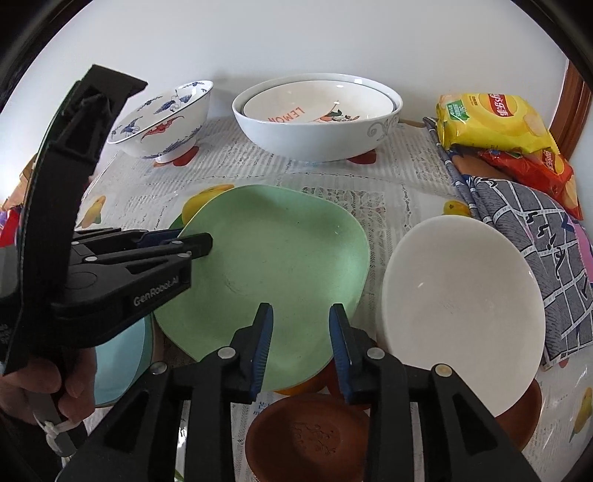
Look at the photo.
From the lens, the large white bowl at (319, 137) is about 7.0 inches away.
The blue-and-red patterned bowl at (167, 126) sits 8.3 inches from the camera.
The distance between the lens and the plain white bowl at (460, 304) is 5.8 inches.
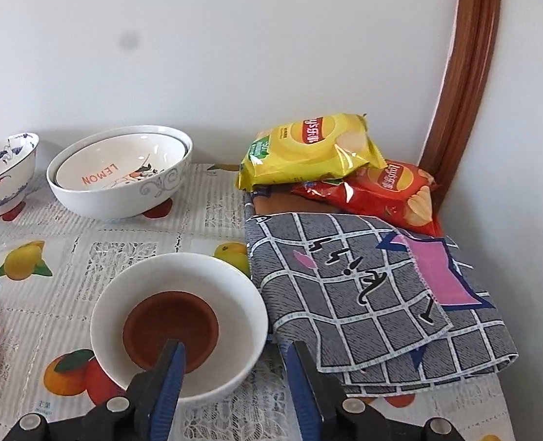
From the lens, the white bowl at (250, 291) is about 8.4 inches away.
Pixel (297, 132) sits 15.3 inches from the camera.
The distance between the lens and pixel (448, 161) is 19.5 inches.
